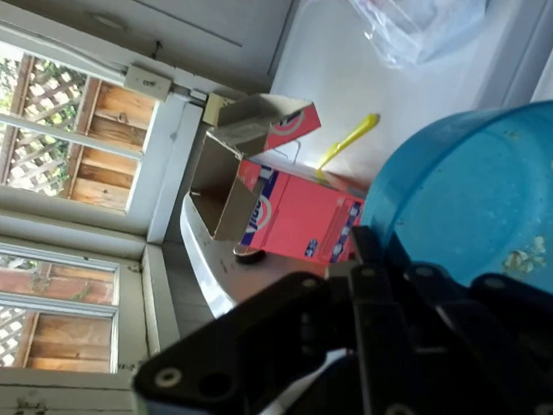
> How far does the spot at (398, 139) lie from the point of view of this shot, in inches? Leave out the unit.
22.7
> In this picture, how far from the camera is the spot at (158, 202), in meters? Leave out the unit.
1.228
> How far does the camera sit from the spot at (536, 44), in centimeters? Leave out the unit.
45.1
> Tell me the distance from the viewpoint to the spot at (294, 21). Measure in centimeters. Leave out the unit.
107.3
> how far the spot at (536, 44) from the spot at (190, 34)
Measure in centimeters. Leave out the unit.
92.8
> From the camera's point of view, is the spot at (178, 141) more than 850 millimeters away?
yes
